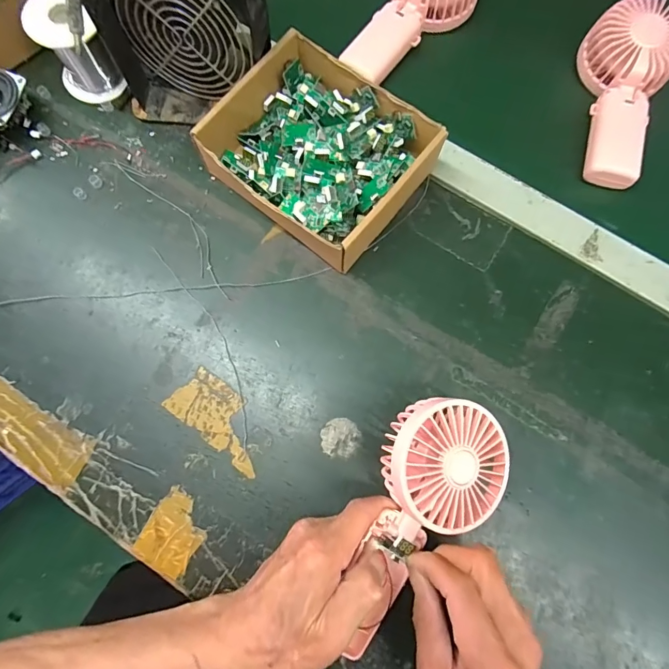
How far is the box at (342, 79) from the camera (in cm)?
35.8
